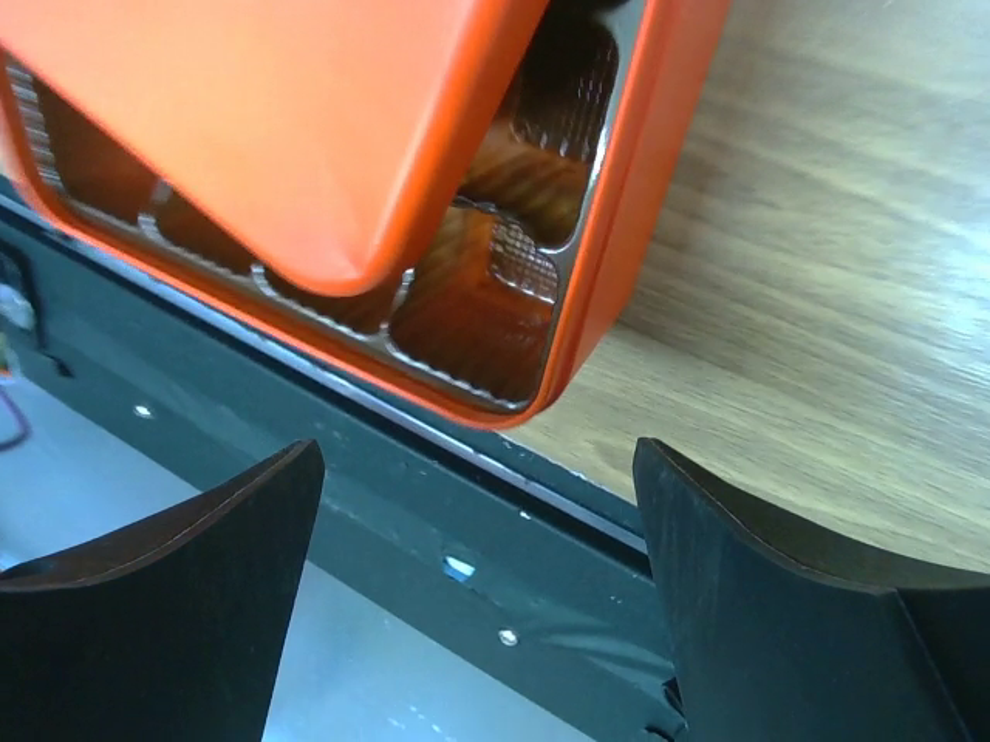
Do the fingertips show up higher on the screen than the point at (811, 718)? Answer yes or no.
yes
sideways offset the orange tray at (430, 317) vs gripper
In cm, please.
1.3 cm to the left
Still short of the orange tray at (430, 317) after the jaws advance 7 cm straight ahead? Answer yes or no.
no
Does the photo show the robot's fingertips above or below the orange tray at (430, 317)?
below
